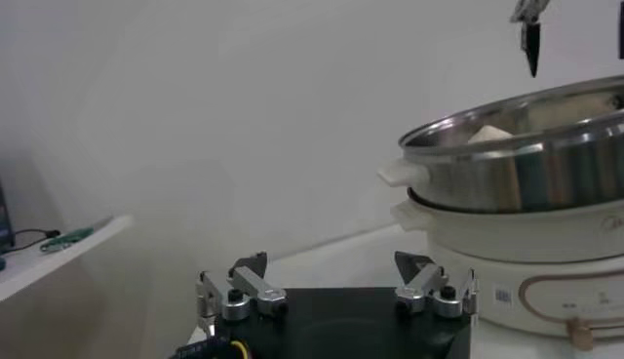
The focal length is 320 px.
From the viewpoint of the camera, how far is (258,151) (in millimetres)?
696

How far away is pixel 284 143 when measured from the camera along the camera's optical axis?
695mm

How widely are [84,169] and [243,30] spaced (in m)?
0.45

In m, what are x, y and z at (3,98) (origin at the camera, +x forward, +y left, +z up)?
(0.647, 0.634, 0.172)

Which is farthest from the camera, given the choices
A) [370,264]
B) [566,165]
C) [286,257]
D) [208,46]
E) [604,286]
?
[286,257]

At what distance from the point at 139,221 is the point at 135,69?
32.5cm

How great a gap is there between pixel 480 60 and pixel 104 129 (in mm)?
804

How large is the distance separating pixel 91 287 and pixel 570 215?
2.951 feet

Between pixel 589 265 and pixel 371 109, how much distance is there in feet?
1.56

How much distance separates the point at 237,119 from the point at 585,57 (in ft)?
2.44

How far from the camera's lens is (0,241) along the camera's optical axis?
2.004 feet

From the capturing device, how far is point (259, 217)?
2.383 ft

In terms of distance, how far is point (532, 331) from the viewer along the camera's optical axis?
33.5 cm

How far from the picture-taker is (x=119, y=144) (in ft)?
2.22

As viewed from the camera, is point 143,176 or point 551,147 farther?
point 143,176

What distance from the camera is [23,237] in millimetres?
676

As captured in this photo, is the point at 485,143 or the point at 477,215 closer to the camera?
the point at 485,143

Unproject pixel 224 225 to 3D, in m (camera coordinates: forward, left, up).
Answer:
(0.726, 0.205, -0.098)

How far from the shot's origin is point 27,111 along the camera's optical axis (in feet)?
2.15

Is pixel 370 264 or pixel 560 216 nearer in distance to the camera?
pixel 560 216

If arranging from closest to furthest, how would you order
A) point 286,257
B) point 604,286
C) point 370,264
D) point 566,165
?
point 566,165, point 604,286, point 370,264, point 286,257

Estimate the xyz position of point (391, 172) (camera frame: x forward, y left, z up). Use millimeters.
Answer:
(407, -97, 13)

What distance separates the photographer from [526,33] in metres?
0.35
